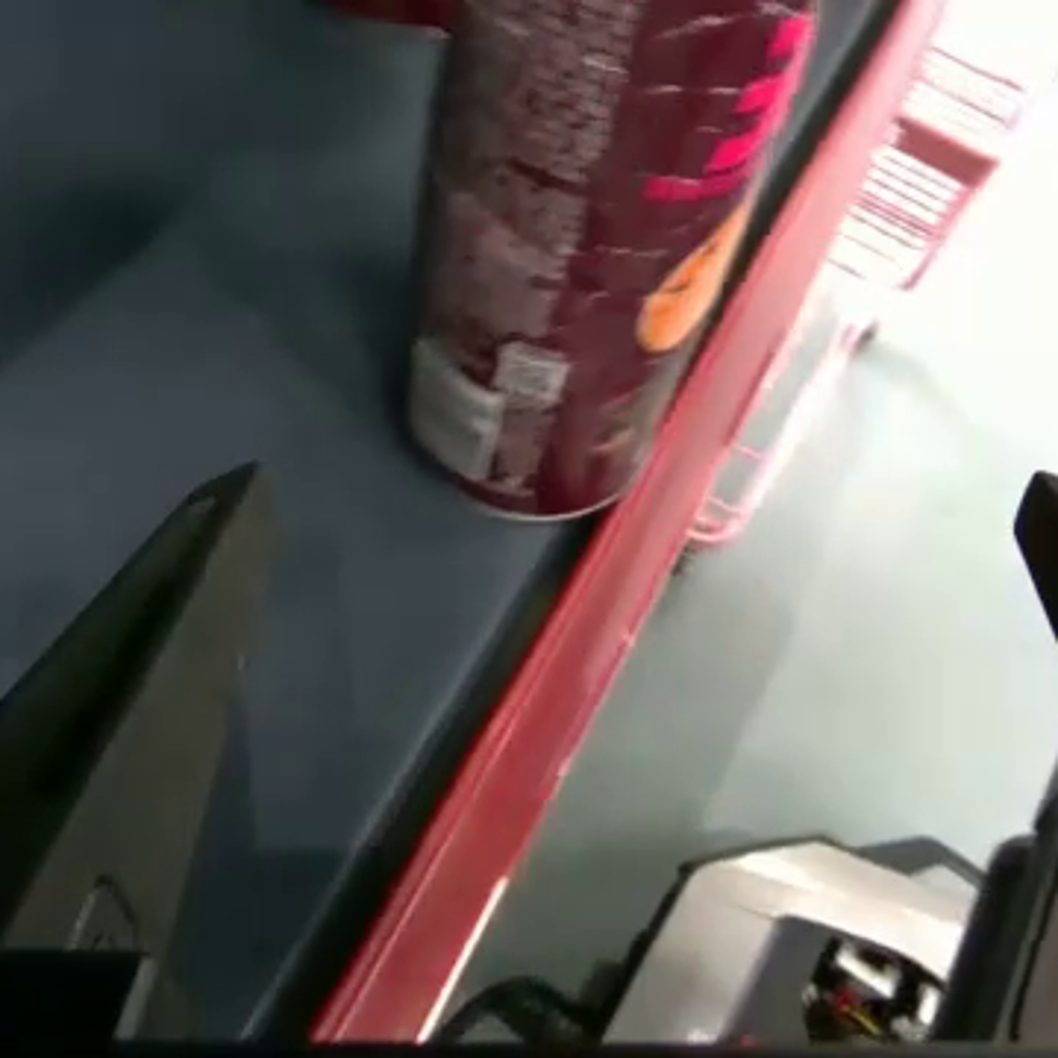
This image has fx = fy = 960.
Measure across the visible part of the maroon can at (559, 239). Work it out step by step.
True size: about 5.9 cm
Opposite edges: (428, 213), (725, 273)
Size in the image = sqrt((725 - 428)^2 + (273 - 213)^2) = 303 px
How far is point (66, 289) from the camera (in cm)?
25.2
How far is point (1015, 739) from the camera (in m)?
1.379
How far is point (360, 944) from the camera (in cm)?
19.2
